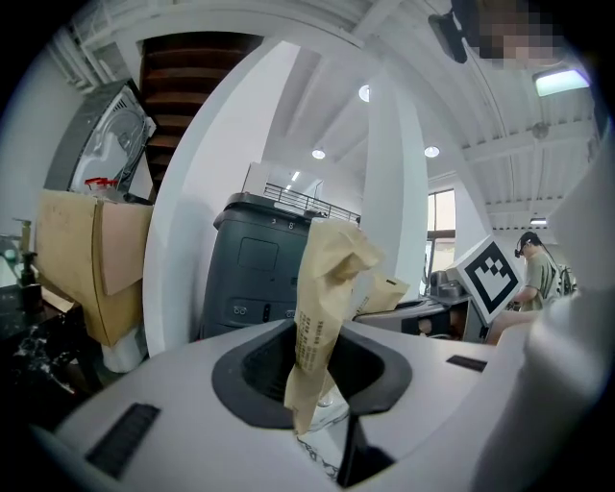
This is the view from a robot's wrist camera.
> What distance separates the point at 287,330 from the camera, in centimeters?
It's about 8.5 cm away.
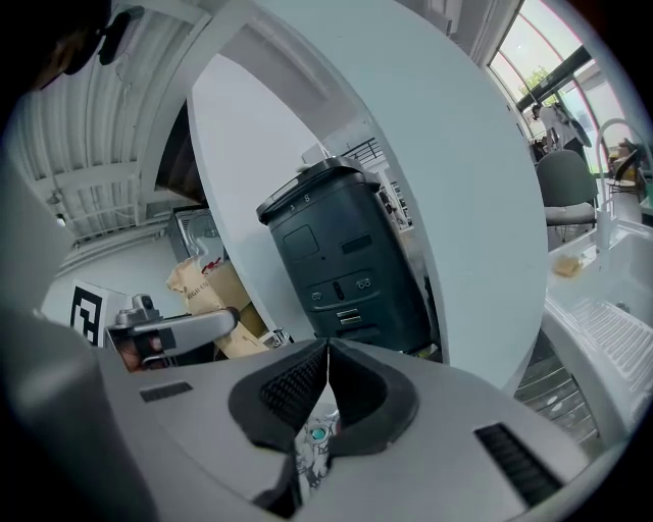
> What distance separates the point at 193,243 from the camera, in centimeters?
It's about 118.8 cm away.
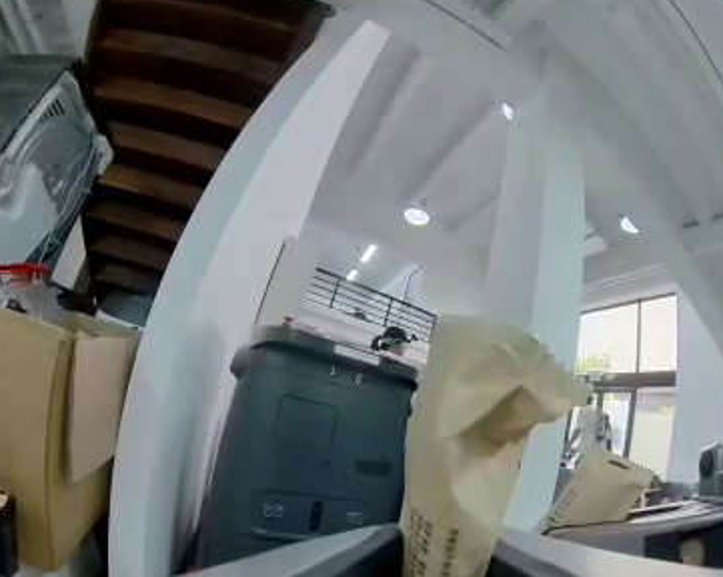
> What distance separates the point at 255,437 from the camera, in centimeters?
It's about 69.9 cm away.
